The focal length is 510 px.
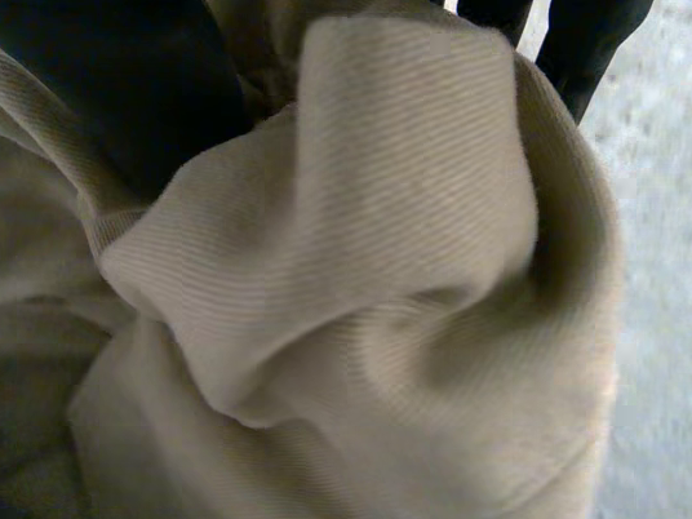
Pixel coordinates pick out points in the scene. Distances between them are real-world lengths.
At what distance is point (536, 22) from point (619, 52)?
95mm

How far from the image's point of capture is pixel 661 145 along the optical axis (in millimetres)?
527

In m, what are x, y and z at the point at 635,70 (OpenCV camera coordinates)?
(0.313, -0.205, 0.538)

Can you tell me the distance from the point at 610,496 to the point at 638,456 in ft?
0.151

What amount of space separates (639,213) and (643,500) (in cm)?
27.3

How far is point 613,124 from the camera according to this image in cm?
52.8

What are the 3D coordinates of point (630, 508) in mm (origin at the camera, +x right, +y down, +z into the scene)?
(262, 229, 476)

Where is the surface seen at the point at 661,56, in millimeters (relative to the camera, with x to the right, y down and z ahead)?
(345, -222, 542)

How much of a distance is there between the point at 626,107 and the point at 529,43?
4.86 inches

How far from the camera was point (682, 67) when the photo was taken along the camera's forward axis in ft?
1.777

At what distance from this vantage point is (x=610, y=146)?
524 millimetres

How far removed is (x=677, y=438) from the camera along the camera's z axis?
0.487 metres

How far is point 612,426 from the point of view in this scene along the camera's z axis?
1.590ft

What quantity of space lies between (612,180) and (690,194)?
0.083 meters

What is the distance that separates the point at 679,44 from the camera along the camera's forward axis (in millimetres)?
546

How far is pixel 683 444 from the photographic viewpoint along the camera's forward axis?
48.6cm

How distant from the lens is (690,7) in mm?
553
